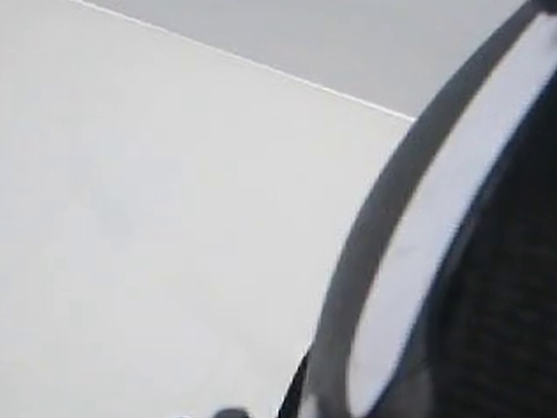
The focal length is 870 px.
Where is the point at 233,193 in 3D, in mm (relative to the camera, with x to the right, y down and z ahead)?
(-42, -15, 821)

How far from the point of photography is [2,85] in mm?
1016

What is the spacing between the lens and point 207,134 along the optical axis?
0.862 m

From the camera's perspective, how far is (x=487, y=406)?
7.3 centimetres

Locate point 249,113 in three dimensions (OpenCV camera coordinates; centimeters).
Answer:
(-2.8, -9.2, 84.8)

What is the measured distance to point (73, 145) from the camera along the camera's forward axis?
3.070 ft

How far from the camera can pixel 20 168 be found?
95.6 centimetres

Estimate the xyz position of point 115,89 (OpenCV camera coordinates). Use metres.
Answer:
(-0.171, -0.126, 0.940)

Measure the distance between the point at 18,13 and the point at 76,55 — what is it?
120 millimetres

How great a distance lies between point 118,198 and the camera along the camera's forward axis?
0.881 m

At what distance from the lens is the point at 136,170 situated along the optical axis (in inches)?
34.83

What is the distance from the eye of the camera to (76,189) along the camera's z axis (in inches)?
35.80

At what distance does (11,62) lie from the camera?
1.025 m
